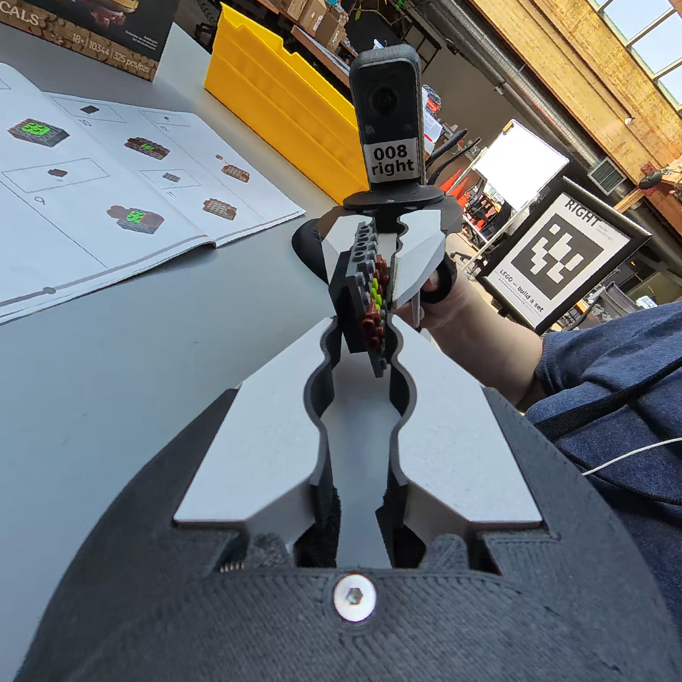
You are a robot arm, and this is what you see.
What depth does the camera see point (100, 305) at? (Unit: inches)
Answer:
8.2 in
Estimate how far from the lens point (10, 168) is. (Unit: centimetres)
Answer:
23.0 cm
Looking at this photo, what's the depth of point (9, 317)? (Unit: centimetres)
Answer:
17.6 cm
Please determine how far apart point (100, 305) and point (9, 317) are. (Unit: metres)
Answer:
0.038 m
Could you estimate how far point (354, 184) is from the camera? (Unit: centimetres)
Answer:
56.0 cm
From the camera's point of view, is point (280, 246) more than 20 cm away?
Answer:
yes
